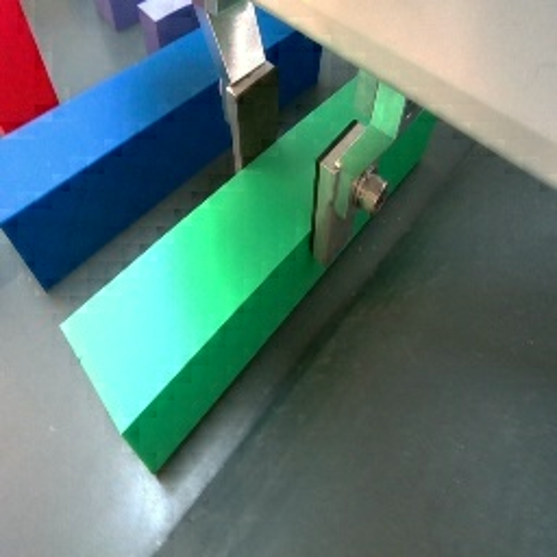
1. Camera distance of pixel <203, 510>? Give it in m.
0.111 m
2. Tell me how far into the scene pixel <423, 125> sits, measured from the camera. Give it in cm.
18.9 cm
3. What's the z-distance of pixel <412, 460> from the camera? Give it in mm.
85 mm
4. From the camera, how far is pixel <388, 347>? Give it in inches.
4.7 in
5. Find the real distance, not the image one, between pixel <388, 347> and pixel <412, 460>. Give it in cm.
3.9 cm
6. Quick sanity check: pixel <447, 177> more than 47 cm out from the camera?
no
